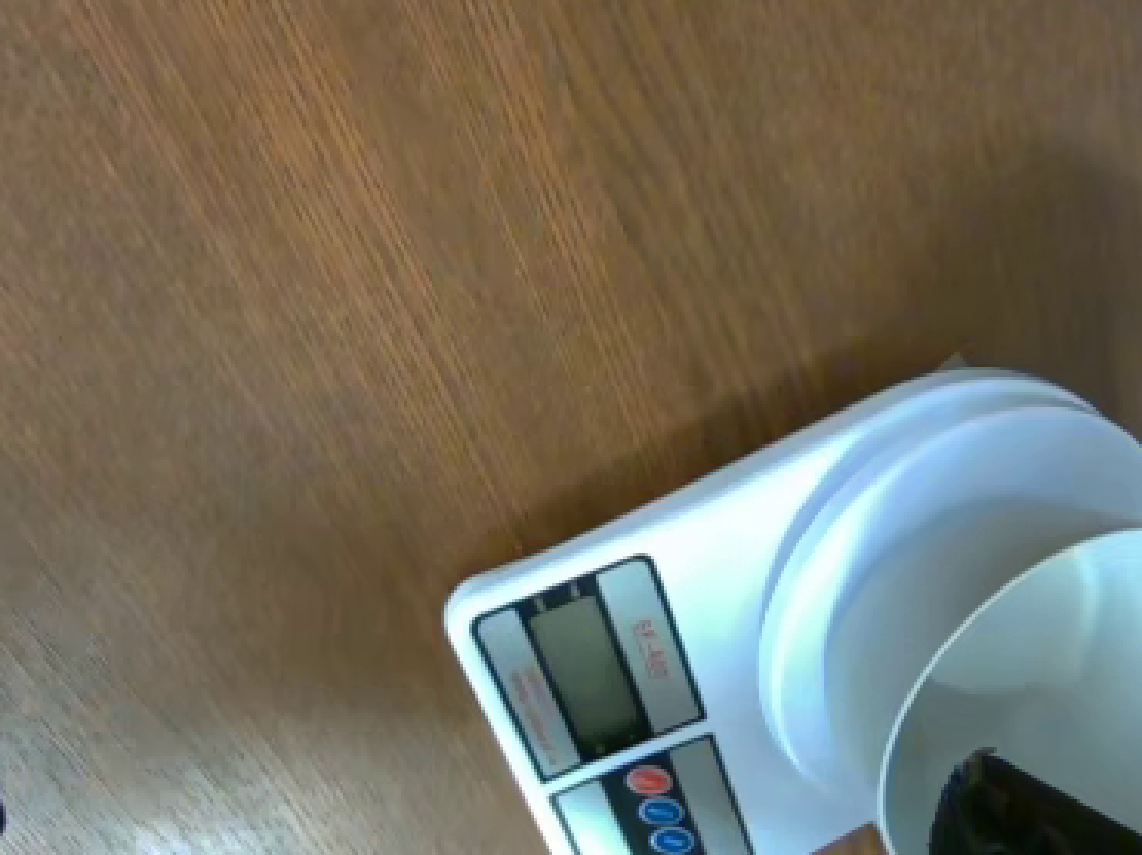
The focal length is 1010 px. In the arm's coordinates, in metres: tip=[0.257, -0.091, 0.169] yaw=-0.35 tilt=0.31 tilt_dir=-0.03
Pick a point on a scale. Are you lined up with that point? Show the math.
Scale: pixel (637, 637)
Going straight down, the gripper lands at: (278, 337)
Error right in the picture ≈ 0.097 m
Error up in the picture ≈ -0.092 m
Picture right, in the arm's axes = (cos(yaw), sin(yaw)) = (cos(-0.35), sin(-0.35)) = (0.939, -0.343)
Picture up, in the arm's axes = (-sin(yaw), cos(yaw)) = (0.343, 0.939)
Move = error right × picture right + error up × picture up = 0.097 × (0.939, -0.343) + (-0.092) × (0.343, 0.939) = (0.060, -0.120) m
New position = tip + move = (0.257, -0.091) + (0.060, -0.120) = (0.317, -0.211) m
Distance to move = √(0.060² + (-0.120)²) = 0.134 m
Lined up (within 0.02 m)? 0.134 ≥ 0.02, so no
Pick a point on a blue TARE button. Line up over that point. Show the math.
Blue TARE button: pixel (671, 838)
Going straight down, the gripper lands at: (278, 337)
Error right in the picture ≈ 0.116 m
Error up in the picture ≈ -0.176 m
Picture right, in the arm's axes = (cos(yaw), sin(yaw)) = (cos(-0.35), sin(-0.35)) = (0.939, -0.343)
Picture up, in the arm's axes = (-sin(yaw), cos(yaw)) = (0.343, 0.939)
Move = error right × picture right + error up × picture up = 0.116 × (0.939, -0.343) + (-0.176) × (0.343, 0.939) = (0.049, -0.205) m
New position = tip + move = (0.257, -0.091) + (0.049, -0.205) = (0.306, -0.296) m
Distance to move = √(0.049² + (-0.205)²) = 0.211 m
Already lined up (within 0.02 m)? 0.211 ≥ 0.02, so no
